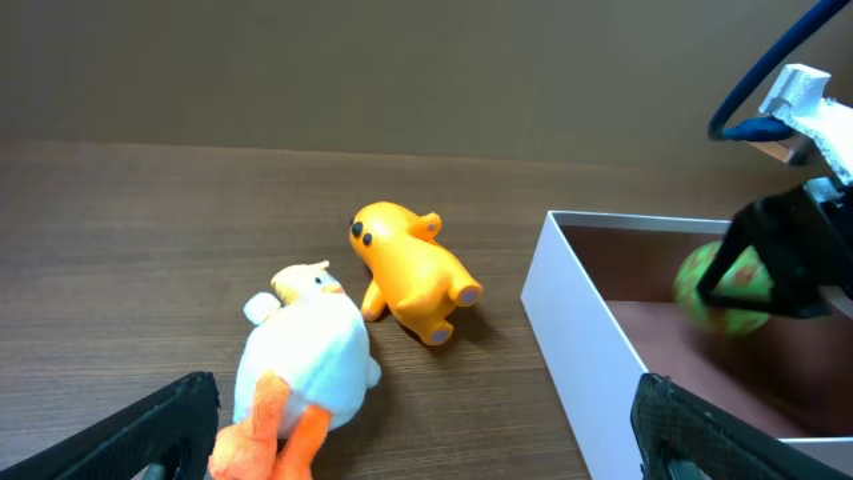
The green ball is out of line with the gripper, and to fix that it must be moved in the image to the left.
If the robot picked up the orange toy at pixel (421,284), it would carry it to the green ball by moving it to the right in the frame.
